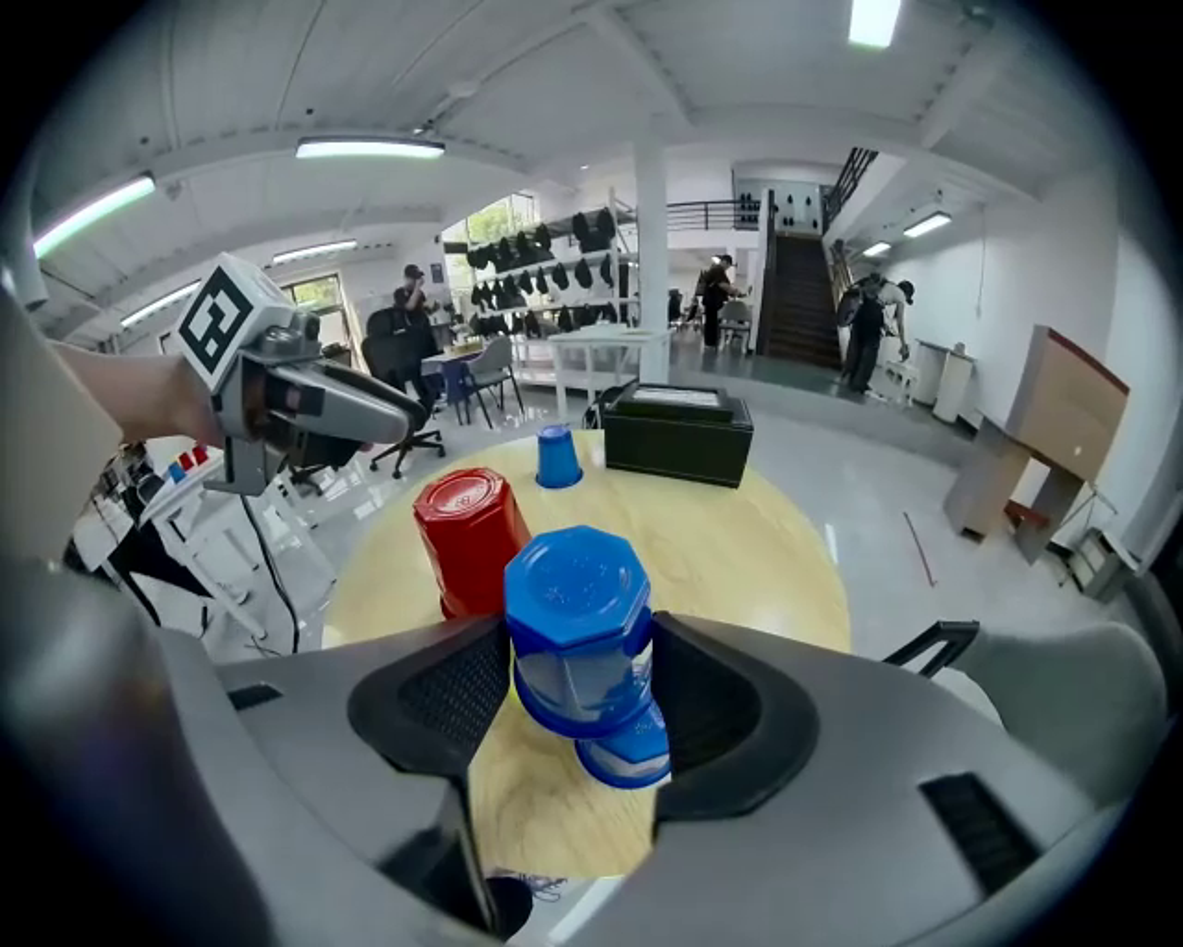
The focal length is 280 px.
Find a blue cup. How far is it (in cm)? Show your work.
Position in the image: (561, 472)
Edge pixels: (559, 426), (559, 487)
Apparent size = 487 - 426 = 61 px
True size ~ 8.8 cm
Depth = focal length * true size / apparent size = 280 * 8.8 / 61 = 40.4 cm
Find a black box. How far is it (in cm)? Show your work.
Position in the image: (679, 431)
Edge pixels: (603, 418), (749, 441)
Apparent size = sqrt((749 - 603)**2 + (441 - 418)**2) = 148 px
True size ~ 20.2 cm
Depth = focal length * true size / apparent size = 280 * 20.2 / 148 = 38.2 cm
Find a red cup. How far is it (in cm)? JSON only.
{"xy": [470, 520], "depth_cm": 12.2}
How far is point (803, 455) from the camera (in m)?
1.801
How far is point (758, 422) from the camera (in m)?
2.299
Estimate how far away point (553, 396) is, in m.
3.138
